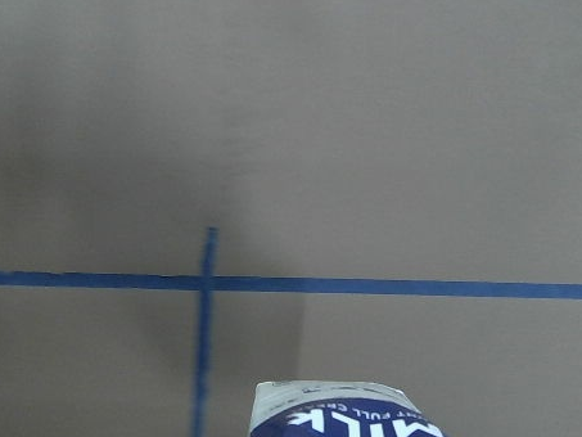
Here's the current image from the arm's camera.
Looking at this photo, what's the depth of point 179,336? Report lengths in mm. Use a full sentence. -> The distance from the camera to point 179,336 is 401 mm.
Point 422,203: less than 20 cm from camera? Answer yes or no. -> No.
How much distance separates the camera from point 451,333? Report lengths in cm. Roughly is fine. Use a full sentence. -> From the viewpoint of this photo, point 451,333 is 39 cm away.
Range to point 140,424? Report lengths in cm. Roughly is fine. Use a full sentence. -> In this image, the depth of point 140,424 is roughly 40 cm.
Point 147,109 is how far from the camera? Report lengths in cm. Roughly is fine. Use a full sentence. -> From the lens, point 147,109 is about 41 cm away.
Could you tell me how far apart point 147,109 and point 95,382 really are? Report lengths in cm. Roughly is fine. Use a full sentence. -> Point 147,109 and point 95,382 sit about 19 cm from each other.
